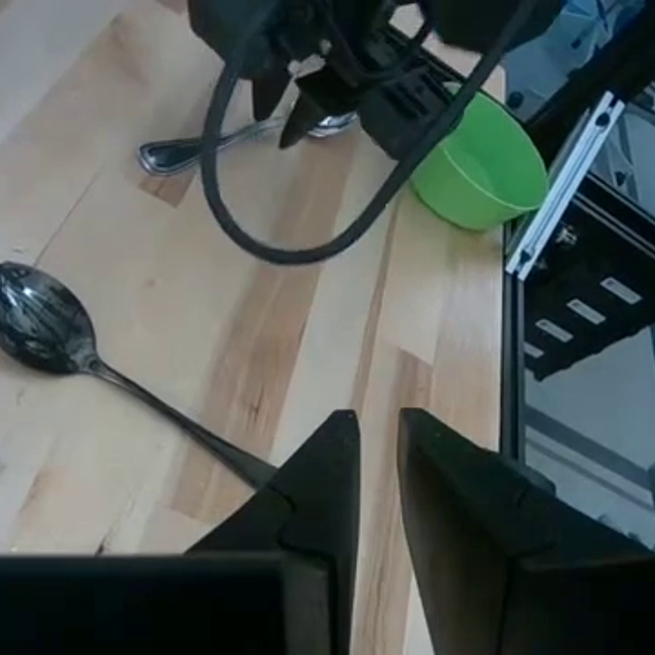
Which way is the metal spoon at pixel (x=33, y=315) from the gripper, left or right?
left

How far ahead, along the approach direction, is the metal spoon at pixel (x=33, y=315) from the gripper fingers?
126 mm

